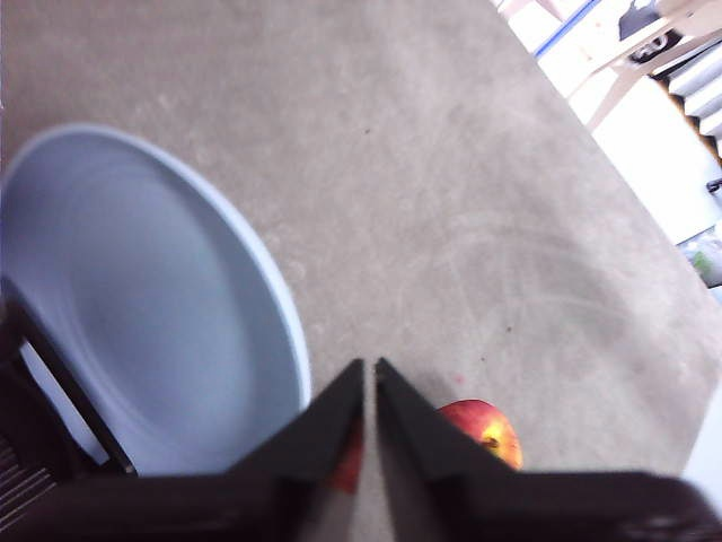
Left or right: where is the streaked red apple seen at 475,417 relative to the jaws?
Answer: Right
In the direction the gripper is pointing, how far off is the streaked red apple seen at 475,417?
Answer: 211 mm
